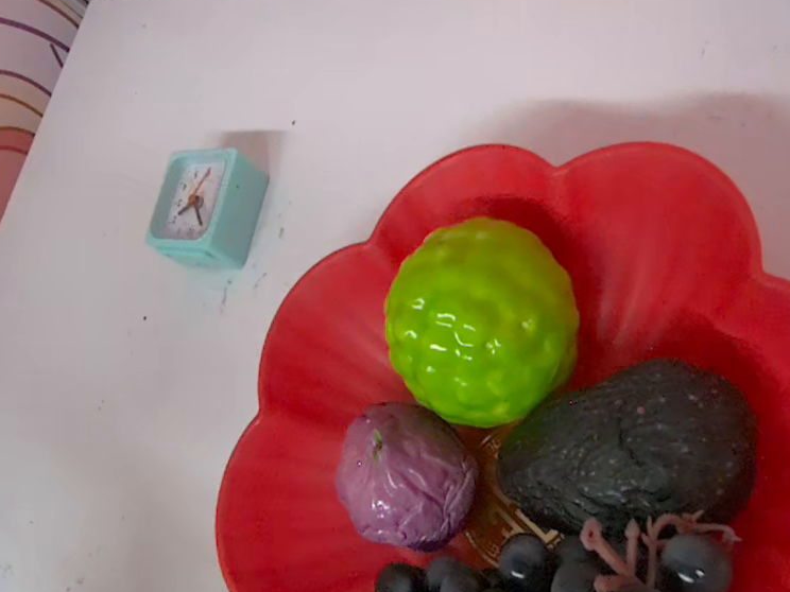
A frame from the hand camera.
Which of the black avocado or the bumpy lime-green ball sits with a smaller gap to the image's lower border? The black avocado
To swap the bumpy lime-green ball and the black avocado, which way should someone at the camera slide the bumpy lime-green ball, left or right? Right
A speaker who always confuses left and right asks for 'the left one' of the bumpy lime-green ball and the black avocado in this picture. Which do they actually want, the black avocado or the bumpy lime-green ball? The black avocado
